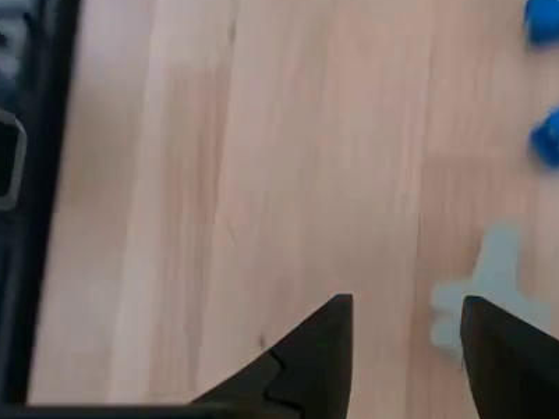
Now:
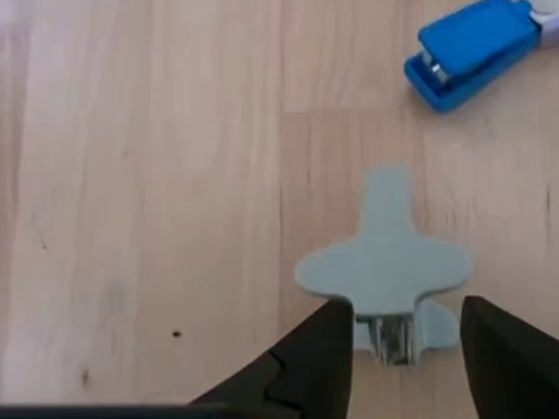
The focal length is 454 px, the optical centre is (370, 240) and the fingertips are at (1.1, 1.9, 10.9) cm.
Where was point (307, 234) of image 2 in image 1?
[437, 264]
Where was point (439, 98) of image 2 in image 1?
[557, 161]
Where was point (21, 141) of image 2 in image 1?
[220, 162]
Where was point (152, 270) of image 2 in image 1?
[313, 274]
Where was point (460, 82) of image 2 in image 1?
out of view
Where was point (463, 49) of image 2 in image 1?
out of view
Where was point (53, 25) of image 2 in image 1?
[248, 71]
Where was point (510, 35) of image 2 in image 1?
out of view
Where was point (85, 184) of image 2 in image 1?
[267, 201]
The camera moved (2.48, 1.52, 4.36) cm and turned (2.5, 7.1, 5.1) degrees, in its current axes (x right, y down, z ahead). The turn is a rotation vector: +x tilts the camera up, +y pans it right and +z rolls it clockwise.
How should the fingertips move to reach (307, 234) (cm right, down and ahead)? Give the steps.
In image 1: (437, 264)
Lens distortion: small
Without the rotation = (437, 264) rotated by (-2.5, -7.1, -5.1) degrees = (383, 280)
Parallax in x = 383 − 307 = 76 px
Pixels from centre = 383 − 370 = 13 px
Depth = (focal length × move right − pixels from centre × move ahead) / parallax = (454 × 2.48 − 13 × 4.36) / 76 = (1125.92 − 56.68) / 76 = 1069.24 / 76 = 14.1 cm
Right of the camera = (x − centre x) × depth / focal length = (307 − 370) × 14.1 / 454 = -2.0 cm
Down from the camera = (y − centre y) × depth / focal length = (234 − 240) × 14.1 / 454 = -0.2 cm
Offset = (right, down, depth) − fingertips = (-2.0, -0.2, 14.1) − (1.1, 1.9, 10.9) = (-3.1, -2.1, 3.2) cm
If I closed now, would that point be between the fingertips? no
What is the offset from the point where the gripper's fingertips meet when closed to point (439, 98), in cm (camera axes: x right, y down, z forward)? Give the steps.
In image 1: (557, 161)
Lens distortion: small
Without the rotation = (557, 161) rotated by (-2.5, -7.1, -5.1) degrees = (487, 171)
Parallax in y = 171 − 98 = 73 px
Pixels from centre = 171 − 240 = -69 px
Depth = (focal length × move down − pixels from centre × move ahead) / parallax = (454 × 1.52 − (-69) × 4.36) / 73 = (690.08 − (-300.84)) / 73 = 990.92 / 73 = 13.6 cm
Right of the camera = (x − centre x) × depth / focal length = (439 − 370) × 13.6 / 454 = 2.1 cm
Down from the camera = (y − centre y) × depth / focal length = (98 − 240) × 13.6 / 454 = -4.3 cm
Offset = (right, down, depth) − fingertips = (2.1, -4.3, 13.6) − (1.1, 1.9, 10.9) = (1.0, -6.2, 2.7) cm
If I closed now, would that point be between the fingertips? no
